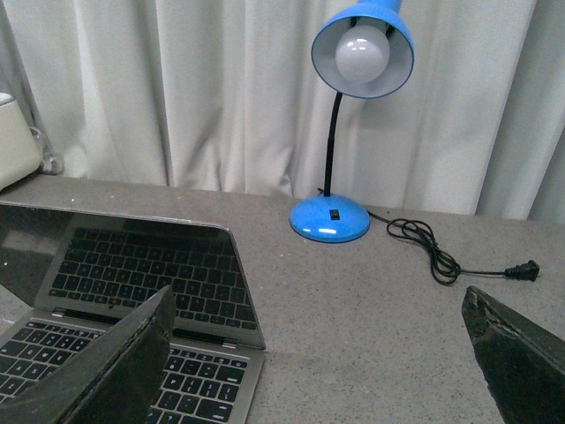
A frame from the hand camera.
* **hand-frame displacement to the laptop (m; positive means left and down and forward):** (0.202, 0.179, 0.191)
* **forward gap from the fingertips along the gripper's pointing direction to the blue desk lamp (m):** 0.347
* **the blue desk lamp alignment move from the gripper's centerline (m; count left and down as positive):** (-0.077, -0.037)
